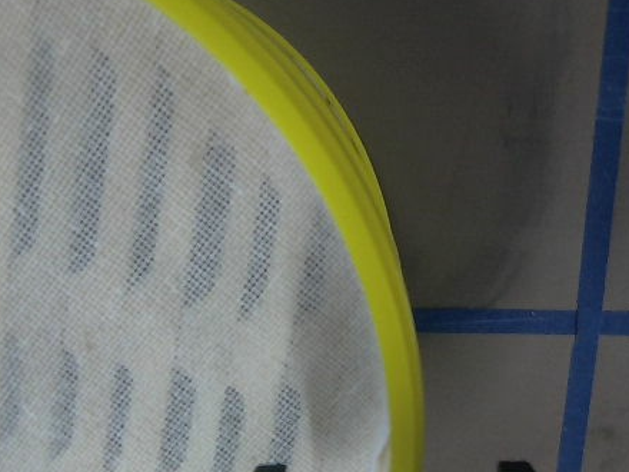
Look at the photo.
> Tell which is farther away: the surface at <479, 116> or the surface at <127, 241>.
the surface at <479, 116>
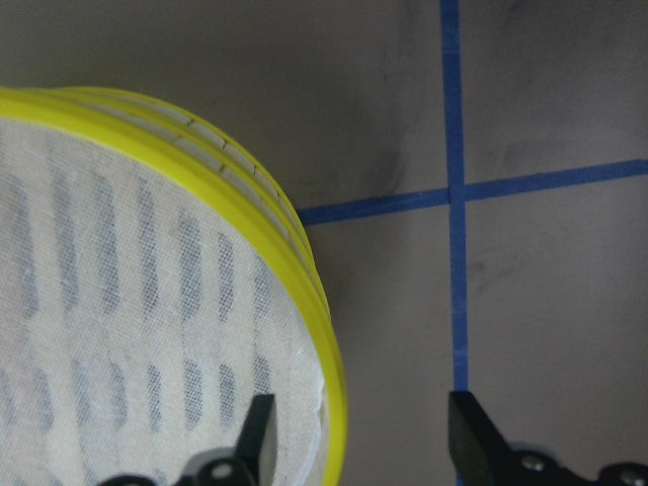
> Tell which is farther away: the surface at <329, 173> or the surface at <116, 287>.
the surface at <329, 173>
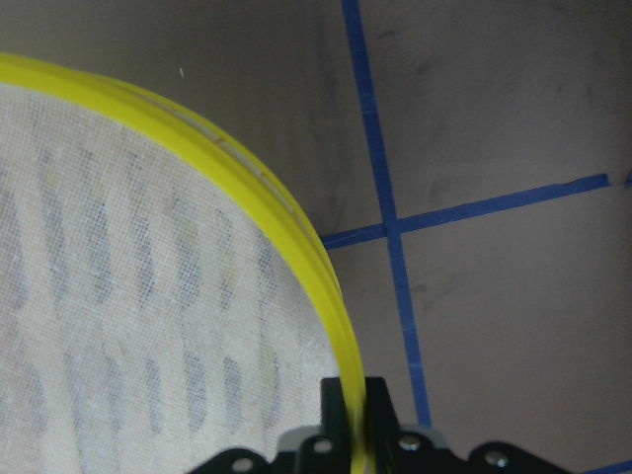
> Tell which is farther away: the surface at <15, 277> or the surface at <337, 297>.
the surface at <15, 277>
